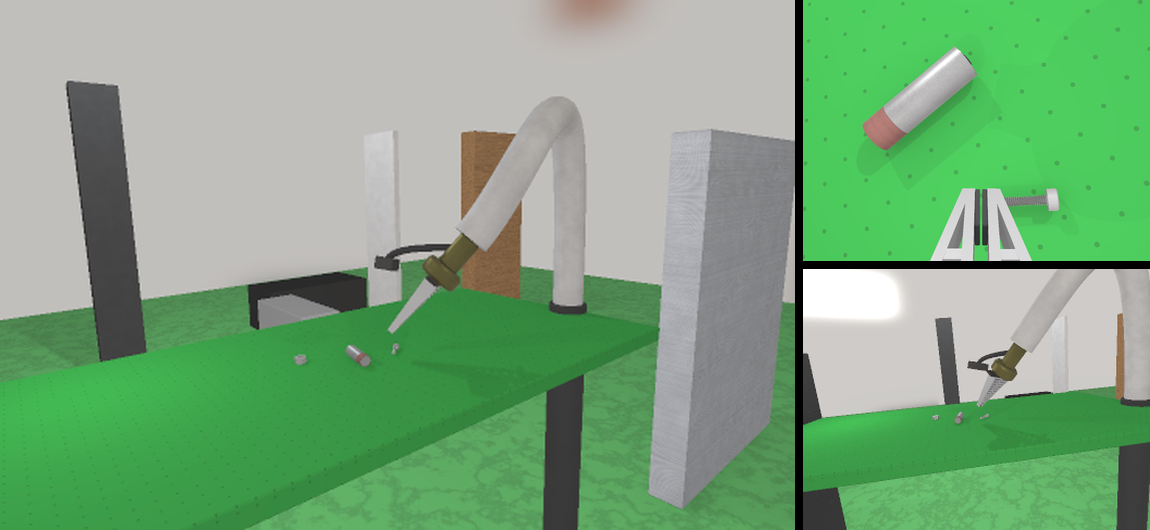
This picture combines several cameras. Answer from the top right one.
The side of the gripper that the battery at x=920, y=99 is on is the left.
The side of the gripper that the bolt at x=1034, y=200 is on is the right.
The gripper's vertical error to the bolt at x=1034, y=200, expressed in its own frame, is 25 millimetres down.
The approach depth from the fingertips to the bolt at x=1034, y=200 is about 24 millimetres.
